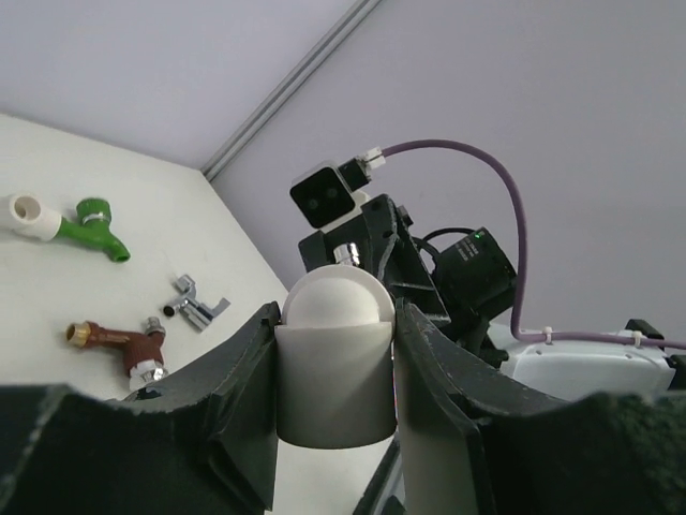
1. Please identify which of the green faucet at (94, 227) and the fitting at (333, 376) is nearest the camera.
the fitting
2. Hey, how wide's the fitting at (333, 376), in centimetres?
3.2 centimetres
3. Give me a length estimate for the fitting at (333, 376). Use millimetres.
53 millimetres
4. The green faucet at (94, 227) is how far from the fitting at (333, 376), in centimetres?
51.0 centimetres
